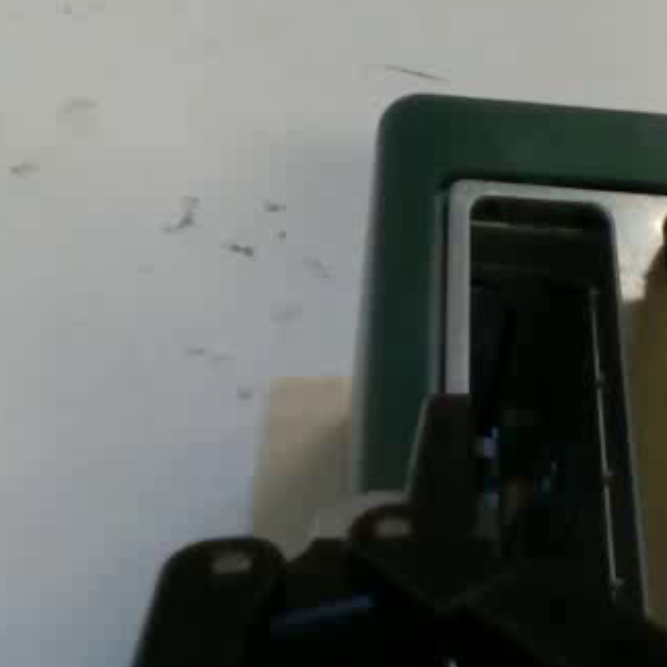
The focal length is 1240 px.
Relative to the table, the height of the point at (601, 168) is 16.7 centimetres.
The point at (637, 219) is 16.7 centimetres above the table.
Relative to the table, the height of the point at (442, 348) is 16.6 centimetres.
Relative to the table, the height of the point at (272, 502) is 0.0 centimetres.
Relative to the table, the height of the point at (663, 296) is 16.9 centimetres.
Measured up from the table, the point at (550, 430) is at 8.6 centimetres.
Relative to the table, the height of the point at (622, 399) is 16.6 centimetres.
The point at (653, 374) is 16.9 centimetres above the table.
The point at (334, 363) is 0.0 centimetres above the table.
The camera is 40.3 centimetres above the table.
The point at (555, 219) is 16.0 centimetres above the table.
